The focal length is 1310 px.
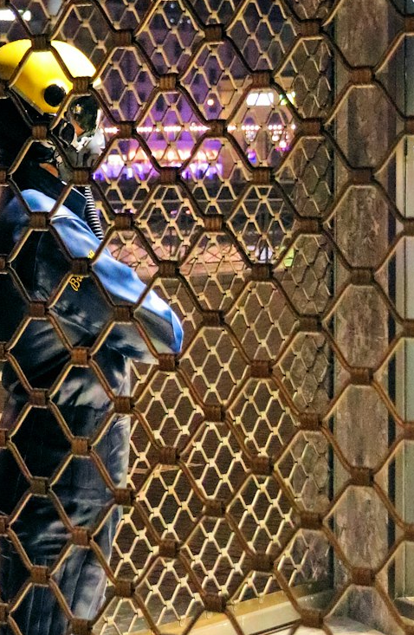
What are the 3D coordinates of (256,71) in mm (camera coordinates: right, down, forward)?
(53, -261, 1400)

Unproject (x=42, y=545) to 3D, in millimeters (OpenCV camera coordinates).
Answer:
(-300, 415, 2359)

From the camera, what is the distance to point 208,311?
1.39 metres

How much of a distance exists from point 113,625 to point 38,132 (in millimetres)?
2725

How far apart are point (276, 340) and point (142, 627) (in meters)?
1.07

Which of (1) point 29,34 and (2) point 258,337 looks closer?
(1) point 29,34

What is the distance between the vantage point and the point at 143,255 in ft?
13.8

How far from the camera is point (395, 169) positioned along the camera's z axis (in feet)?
13.4

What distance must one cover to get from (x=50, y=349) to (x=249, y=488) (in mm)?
2377

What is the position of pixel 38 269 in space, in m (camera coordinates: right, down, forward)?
(-0.27, -0.08, 2.12)

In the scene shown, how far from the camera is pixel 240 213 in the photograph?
439cm

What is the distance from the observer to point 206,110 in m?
4.24

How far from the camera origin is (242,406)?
4053 millimetres

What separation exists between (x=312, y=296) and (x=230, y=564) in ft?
3.28

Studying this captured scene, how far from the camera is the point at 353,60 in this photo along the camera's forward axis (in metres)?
4.19

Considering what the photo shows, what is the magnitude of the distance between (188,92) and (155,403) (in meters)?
3.53

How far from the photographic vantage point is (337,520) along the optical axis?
175 inches

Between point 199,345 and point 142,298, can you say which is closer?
point 142,298

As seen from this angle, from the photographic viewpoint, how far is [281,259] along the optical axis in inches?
54.6

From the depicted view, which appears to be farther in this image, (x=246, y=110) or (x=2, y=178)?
(x=246, y=110)

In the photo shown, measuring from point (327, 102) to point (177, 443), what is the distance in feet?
4.11
